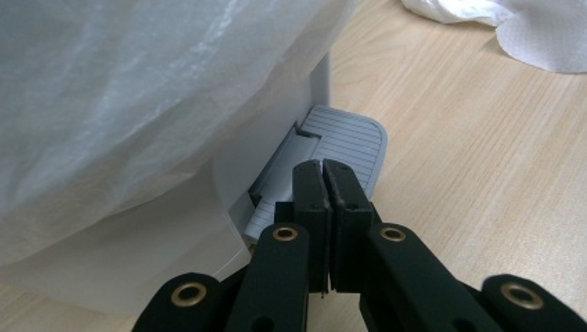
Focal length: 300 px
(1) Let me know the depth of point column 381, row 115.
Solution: Point column 381, row 115 sits about 17 centimetres away.
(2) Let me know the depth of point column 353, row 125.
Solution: Point column 353, row 125 sits about 12 centimetres away.
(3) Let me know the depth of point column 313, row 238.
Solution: Point column 313, row 238 sits about 7 centimetres away.
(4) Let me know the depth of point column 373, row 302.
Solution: Point column 373, row 302 sits about 7 centimetres away.
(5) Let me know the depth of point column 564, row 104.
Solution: Point column 564, row 104 sits about 16 centimetres away.
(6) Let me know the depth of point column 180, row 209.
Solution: Point column 180, row 209 sits about 7 centimetres away.
